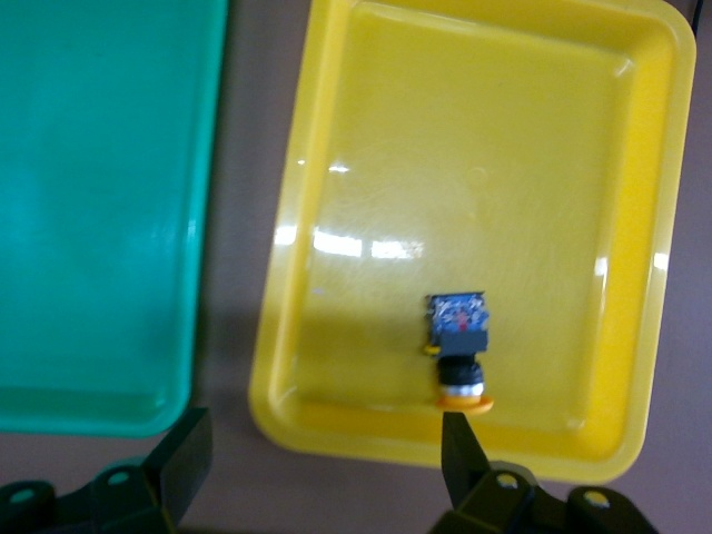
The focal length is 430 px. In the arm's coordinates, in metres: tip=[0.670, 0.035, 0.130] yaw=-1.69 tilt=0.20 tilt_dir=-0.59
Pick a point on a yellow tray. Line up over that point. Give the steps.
Yellow tray: pixel (487, 145)
Spot straight below the gripper: (324, 368)
Error right in the image: about 0.119 m
Error up in the image: about 0.156 m
Image right, in the arm's axes = (cos(yaw), sin(yaw)) = (cos(-1.69), sin(-1.69)) = (-0.119, -0.993)
Image up, in the arm's axes = (-sin(yaw), cos(yaw)) = (0.993, -0.119)
Move = error right * image right + error up * image up = 0.119 * (-0.119, -0.993) + 0.156 * (0.993, -0.119) = (0.141, -0.137) m
New position = tip + move = (0.670, 0.035) + (0.141, -0.137) = (0.811, -0.102) m
Length of the move = sqrt(0.141^2 + (-0.137)^2) = 0.197 m
Lined up before moving (within 0.02 m)? 0.197 >= 0.02, so no
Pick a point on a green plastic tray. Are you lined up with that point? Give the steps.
Green plastic tray: pixel (109, 82)
Spot straight below the gripper: (324, 368)
Error right in the image: about -0.142 m
Error up in the image: about 0.195 m
Image right, in the arm's axes = (cos(yaw), sin(yaw)) = (cos(-1.69), sin(-1.69)) = (-0.119, -0.993)
Image up, in the arm's axes = (-sin(yaw), cos(yaw)) = (0.993, -0.119)
Move = error right * image right + error up * image up = -0.142 * (-0.119, -0.993) + 0.195 * (0.993, -0.119) = (0.211, 0.118) m
New position = tip + move = (0.670, 0.035) + (0.211, 0.118) = (0.881, 0.153) m
Length of the move = sqrt(0.211^2 + 0.118^2) = 0.242 m
Lined up (within 0.02 m)? 0.242 >= 0.02, so no
